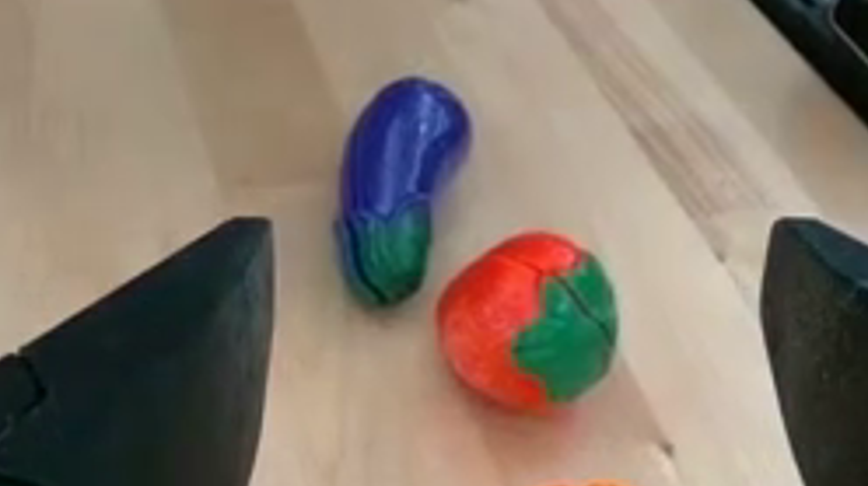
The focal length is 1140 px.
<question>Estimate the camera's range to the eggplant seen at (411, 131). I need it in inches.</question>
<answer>12.9 inches.</answer>
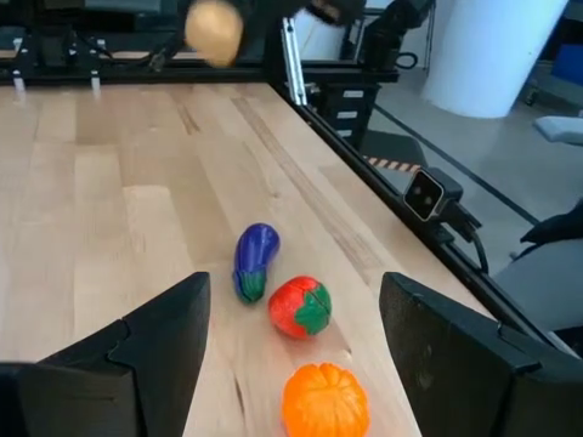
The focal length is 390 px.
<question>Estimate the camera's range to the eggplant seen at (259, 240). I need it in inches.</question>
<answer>12.9 inches.</answer>
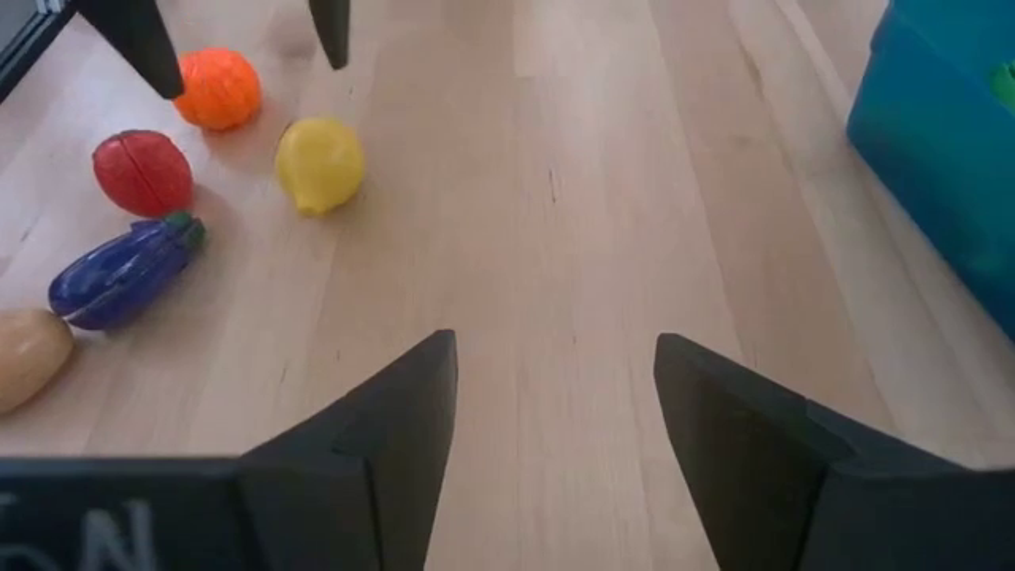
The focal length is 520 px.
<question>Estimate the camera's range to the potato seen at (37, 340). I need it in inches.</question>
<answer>8.7 inches.</answer>
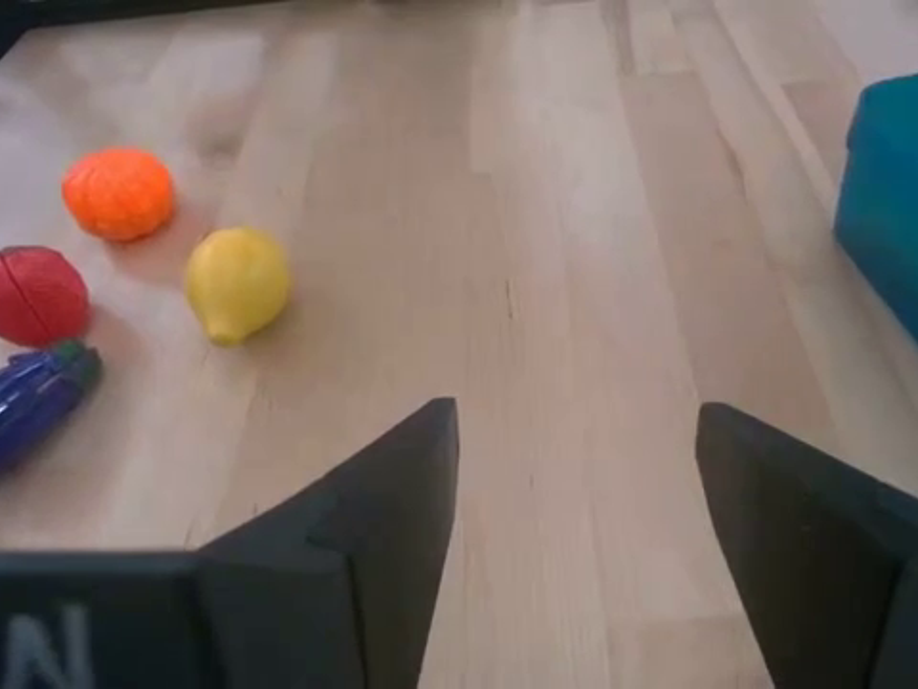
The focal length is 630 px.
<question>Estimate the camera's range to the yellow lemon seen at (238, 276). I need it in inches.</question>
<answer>10.5 inches.</answer>
